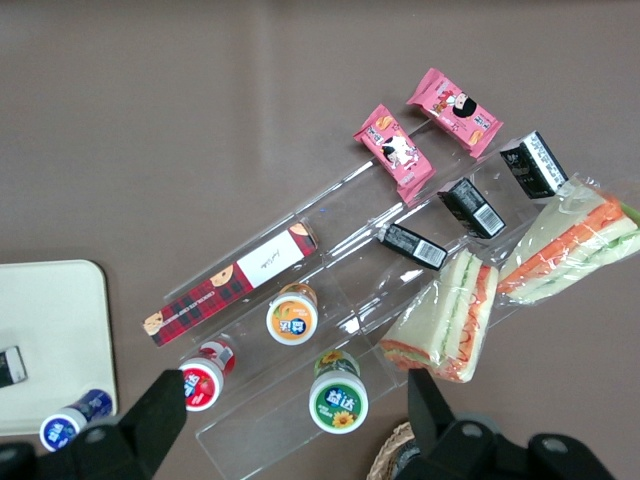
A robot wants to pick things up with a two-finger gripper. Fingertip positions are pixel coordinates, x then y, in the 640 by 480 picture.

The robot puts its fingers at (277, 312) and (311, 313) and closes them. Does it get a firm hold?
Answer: No

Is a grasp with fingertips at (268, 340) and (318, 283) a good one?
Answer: Yes

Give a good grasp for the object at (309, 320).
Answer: [[263, 301], [325, 325]]

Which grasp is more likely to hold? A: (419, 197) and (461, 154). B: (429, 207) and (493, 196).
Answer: B

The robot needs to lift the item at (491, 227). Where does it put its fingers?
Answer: [[451, 223], [484, 193]]

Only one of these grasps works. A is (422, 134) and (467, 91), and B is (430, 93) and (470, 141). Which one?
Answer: A

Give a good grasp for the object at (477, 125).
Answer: [[423, 134], [477, 100]]

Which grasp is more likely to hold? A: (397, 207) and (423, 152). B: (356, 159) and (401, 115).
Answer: B

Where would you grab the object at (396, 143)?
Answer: [[371, 171], [419, 145]]

